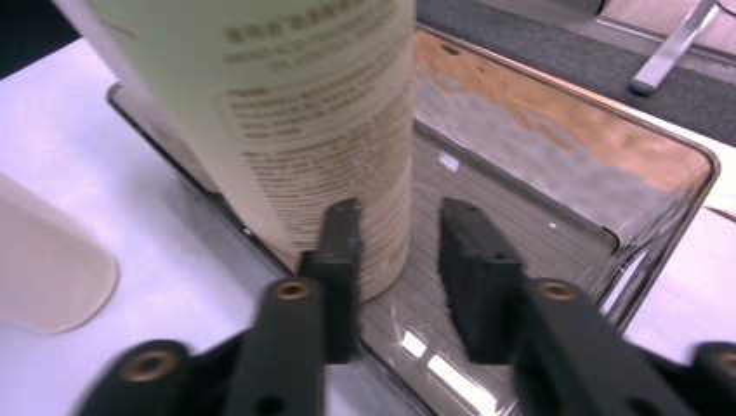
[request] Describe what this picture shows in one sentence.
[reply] A dark two-fingered gripper reaches toward a pale cylindrical container with printed text that stands in a clear, smoky-tinted plastic tray.
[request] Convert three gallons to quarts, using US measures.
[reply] 12 quarts
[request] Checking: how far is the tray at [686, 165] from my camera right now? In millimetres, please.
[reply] Along the camera's viewing axis, the tray at [686, 165] is 160 millimeters out.
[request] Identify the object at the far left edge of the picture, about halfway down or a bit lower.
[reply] It is a plain, pale object with a rounded end, only partly in view.
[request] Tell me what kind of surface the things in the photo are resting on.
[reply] They are on a smooth, pale white surface.
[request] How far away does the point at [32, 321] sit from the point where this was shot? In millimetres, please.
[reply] The z-distance from the camera to the point at [32, 321] is 202 millimeters.
